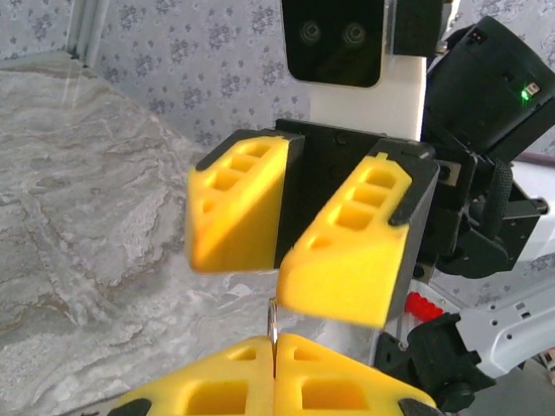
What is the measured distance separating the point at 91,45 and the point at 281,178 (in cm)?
78.1

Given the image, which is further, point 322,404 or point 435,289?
point 435,289

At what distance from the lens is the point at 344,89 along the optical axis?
0.548ft

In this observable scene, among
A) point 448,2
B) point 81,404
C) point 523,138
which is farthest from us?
point 81,404

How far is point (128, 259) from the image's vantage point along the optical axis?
47.1cm

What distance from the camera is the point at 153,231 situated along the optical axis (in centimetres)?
52.2

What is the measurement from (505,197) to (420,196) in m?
0.15

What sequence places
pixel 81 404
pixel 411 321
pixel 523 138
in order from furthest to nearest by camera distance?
pixel 411 321
pixel 81 404
pixel 523 138

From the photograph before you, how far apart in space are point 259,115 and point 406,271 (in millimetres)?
646

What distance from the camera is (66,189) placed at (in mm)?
498

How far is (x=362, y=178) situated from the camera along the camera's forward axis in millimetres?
134

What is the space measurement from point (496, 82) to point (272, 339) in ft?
0.60

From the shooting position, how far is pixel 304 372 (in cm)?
7.2

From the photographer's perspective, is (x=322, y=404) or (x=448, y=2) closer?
(x=322, y=404)

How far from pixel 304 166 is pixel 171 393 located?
0.13 m

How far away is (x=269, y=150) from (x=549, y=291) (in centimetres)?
38.3

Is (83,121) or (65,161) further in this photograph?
(83,121)

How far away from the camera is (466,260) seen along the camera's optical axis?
255 mm

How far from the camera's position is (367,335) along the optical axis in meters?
0.58

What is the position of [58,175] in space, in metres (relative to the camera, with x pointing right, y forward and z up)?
(-0.287, 0.507, 0.042)

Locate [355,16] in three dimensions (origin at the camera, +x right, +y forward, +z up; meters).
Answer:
(0.029, 0.147, 0.071)

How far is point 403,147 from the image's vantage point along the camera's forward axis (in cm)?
14.9

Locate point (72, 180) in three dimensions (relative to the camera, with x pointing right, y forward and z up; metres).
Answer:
(-0.271, 0.512, 0.036)
